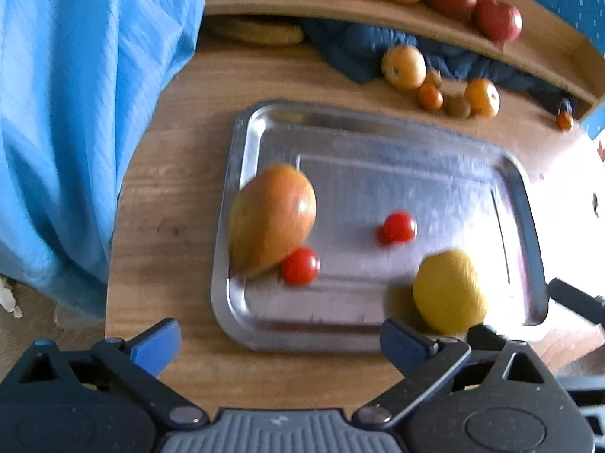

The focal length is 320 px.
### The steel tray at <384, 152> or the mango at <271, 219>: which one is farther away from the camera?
steel tray

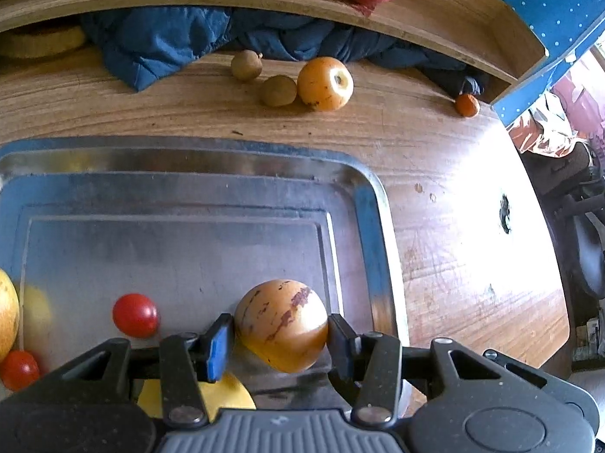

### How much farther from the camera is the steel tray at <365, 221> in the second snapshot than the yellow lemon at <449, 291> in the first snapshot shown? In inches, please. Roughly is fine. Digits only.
2

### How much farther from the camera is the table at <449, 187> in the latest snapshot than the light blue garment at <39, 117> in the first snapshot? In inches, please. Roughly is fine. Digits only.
5

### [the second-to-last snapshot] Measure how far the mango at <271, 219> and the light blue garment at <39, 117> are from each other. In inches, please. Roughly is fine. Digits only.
7

